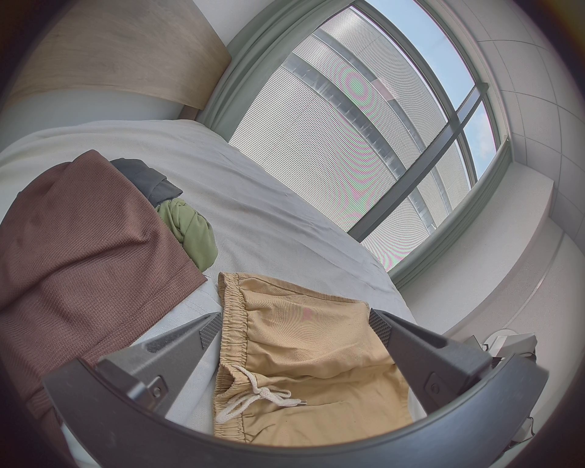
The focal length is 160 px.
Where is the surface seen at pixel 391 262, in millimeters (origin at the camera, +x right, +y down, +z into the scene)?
(1157, 326, 1641)

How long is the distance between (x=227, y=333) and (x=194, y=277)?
7.9 cm

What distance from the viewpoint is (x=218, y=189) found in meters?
0.400

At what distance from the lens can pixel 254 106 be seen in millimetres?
875

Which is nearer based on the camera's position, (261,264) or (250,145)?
(261,264)

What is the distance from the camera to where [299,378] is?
158 millimetres

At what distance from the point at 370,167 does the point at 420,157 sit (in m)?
0.573

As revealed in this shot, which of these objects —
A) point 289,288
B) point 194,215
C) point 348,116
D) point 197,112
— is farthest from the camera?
point 348,116

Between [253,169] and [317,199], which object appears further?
[317,199]

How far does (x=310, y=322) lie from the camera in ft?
0.786

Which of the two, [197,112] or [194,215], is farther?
[197,112]

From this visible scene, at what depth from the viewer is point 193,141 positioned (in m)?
0.531

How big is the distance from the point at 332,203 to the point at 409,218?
2.778ft

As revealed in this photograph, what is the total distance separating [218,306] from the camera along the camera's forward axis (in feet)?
0.569

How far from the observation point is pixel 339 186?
1270mm

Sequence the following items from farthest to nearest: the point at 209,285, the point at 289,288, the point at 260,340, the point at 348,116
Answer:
the point at 348,116
the point at 289,288
the point at 209,285
the point at 260,340

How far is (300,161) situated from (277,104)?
0.438 metres

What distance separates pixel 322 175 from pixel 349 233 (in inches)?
25.25

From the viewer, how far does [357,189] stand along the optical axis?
1.301 m

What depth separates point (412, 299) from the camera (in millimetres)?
1532

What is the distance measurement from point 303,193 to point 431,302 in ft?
6.122

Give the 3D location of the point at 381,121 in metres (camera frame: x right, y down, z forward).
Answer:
(0.711, -0.896, 0.991)

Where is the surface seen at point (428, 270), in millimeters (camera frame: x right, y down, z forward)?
(1653, 442, 1530)
